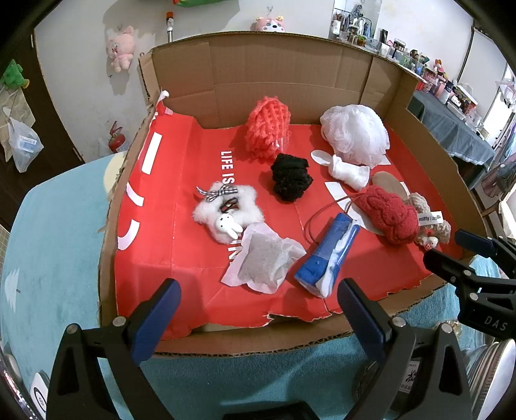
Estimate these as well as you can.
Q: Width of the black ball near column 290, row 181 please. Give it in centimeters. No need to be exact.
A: Roughly 4 centimeters.
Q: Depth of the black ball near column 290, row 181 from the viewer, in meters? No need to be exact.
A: Roughly 0.18 meters.
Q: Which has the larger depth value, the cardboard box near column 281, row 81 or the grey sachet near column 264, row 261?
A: The cardboard box.
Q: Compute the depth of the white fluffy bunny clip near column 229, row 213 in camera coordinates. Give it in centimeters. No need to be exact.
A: Roughly 17 centimeters.
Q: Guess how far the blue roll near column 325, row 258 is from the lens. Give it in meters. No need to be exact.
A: Roughly 0.14 meters.
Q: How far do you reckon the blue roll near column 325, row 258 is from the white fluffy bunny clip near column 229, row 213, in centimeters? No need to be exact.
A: Roughly 9 centimeters.
